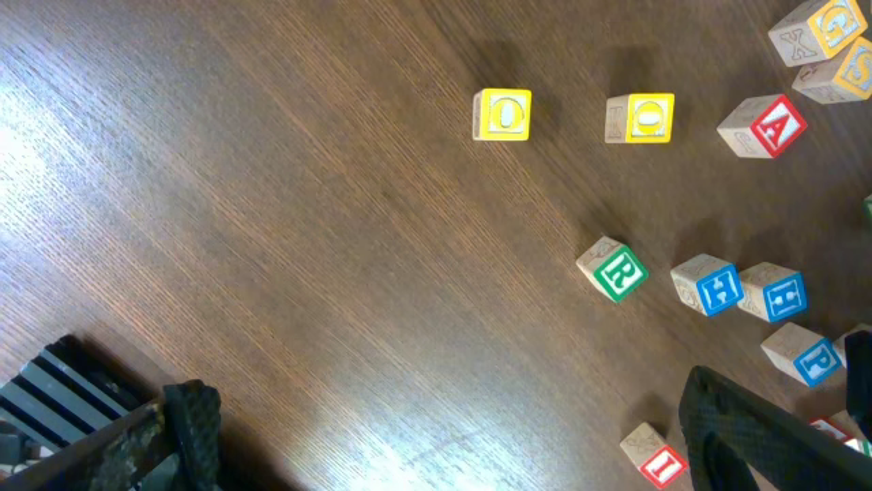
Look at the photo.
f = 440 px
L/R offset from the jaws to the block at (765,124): Right 215 mm.
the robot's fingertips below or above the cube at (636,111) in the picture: Below.
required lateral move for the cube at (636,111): Right.
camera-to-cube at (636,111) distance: 277 mm.
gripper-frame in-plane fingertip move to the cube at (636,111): Right 126 mm, up 27 mm.
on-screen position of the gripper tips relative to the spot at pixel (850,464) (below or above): Above.
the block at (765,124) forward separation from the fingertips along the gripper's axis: 222 mm.
